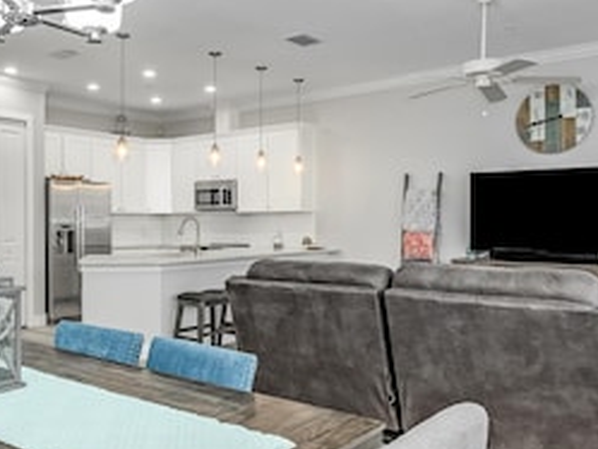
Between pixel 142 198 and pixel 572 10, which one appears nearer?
pixel 572 10

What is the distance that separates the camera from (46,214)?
6.84 metres

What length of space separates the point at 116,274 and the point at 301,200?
2829 millimetres

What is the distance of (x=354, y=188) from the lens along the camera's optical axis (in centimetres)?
744

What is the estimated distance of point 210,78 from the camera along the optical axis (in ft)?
22.7

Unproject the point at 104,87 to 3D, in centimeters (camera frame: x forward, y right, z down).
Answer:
(714, -229, -159)

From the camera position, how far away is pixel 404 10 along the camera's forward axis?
16.2 ft

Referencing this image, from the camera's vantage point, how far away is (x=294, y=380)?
3445mm

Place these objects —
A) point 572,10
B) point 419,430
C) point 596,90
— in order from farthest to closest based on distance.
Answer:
point 596,90 > point 572,10 > point 419,430

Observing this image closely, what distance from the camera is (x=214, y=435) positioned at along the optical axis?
1399mm

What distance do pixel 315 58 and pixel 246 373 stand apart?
192 inches

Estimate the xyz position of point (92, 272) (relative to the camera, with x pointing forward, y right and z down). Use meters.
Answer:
(5.18, -1.77, 0.41)

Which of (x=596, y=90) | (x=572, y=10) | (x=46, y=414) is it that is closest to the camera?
(x=46, y=414)

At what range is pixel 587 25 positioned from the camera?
5.47 meters

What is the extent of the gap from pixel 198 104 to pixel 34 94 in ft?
7.41

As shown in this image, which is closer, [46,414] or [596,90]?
[46,414]

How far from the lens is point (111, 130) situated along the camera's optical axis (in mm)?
8455

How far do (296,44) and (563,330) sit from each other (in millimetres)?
3837

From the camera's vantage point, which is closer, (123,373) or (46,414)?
(46,414)

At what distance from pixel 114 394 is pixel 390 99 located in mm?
6000

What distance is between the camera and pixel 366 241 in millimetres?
7360

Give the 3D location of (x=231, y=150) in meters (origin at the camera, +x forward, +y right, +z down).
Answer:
(7.85, -0.89, -0.93)

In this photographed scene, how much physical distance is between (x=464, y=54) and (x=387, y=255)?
2.25m
